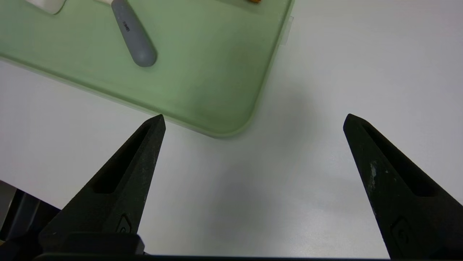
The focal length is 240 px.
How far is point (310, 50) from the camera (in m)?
0.233
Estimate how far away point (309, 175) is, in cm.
22.4
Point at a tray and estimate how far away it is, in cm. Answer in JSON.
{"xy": [203, 72], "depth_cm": 24.9}
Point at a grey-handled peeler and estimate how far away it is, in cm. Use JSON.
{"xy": [133, 34], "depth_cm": 24.3}
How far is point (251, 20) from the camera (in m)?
0.244
